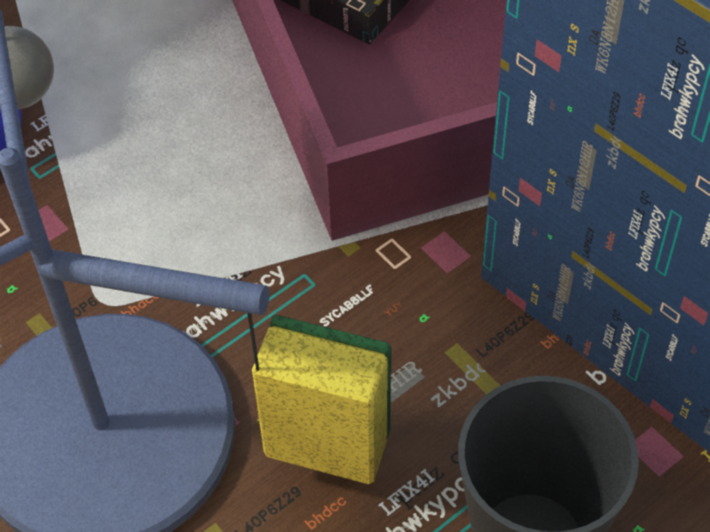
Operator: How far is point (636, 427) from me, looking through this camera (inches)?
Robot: The distance from the camera to point (636, 427) is 32.0 inches.
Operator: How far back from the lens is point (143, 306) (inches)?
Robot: The distance from the camera to point (143, 306) is 33.9 inches.
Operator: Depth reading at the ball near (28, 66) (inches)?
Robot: The depth at the ball near (28, 66) is 27.5 inches.
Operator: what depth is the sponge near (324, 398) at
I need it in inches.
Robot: The distance from the camera to the sponge near (324, 398) is 27.6 inches.
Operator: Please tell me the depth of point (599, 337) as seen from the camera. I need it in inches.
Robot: The depth at point (599, 337) is 31.9 inches.
